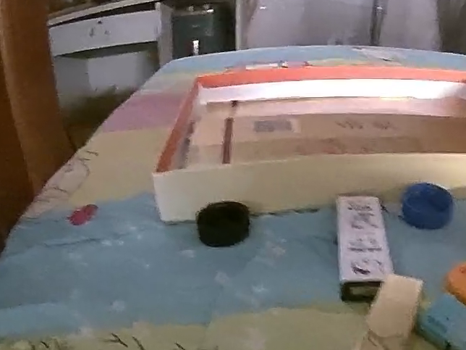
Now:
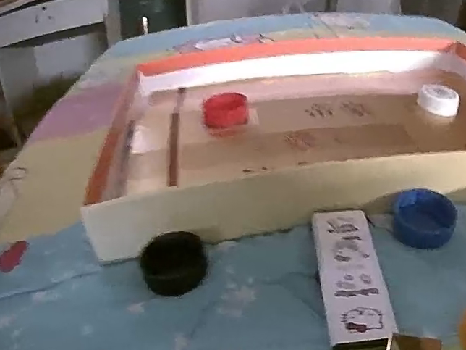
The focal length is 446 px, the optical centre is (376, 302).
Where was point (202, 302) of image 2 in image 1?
[243, 253]
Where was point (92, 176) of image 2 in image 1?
[161, 154]
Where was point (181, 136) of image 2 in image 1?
[234, 136]
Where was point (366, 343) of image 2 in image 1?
[368, 282]
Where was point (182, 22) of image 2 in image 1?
[232, 46]
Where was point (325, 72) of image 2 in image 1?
[359, 95]
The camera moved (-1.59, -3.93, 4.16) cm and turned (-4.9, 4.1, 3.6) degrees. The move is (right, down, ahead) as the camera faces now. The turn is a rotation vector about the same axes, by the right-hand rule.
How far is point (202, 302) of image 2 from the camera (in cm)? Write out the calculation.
Same point in image 1: (243, 253)
Lens distortion: too large to triangulate
Depth ≈ 17.2 cm
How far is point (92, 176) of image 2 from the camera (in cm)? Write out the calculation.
Same point in image 1: (161, 154)
Lens distortion: too large to triangulate
Depth ≈ 17.7 cm
